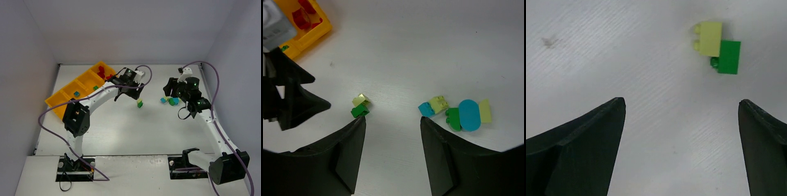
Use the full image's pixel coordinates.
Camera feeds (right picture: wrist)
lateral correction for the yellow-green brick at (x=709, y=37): right 2.4 cm
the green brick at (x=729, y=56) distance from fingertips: 9.8 cm
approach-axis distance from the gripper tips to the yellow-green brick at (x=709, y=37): 8.9 cm
